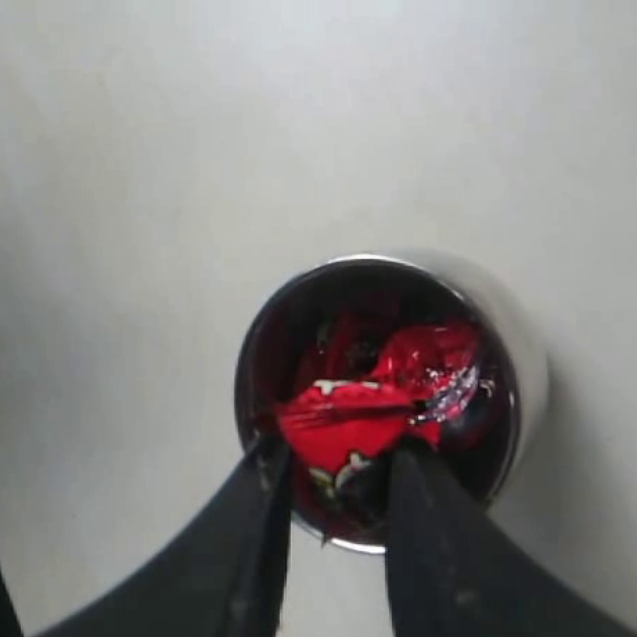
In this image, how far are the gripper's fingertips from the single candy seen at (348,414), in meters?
Approximately 0.012m.
